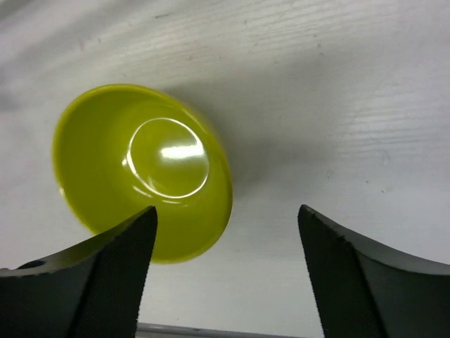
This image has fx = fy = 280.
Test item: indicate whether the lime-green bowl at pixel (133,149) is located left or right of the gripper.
left
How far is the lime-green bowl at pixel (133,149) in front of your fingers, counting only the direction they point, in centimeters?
5.8
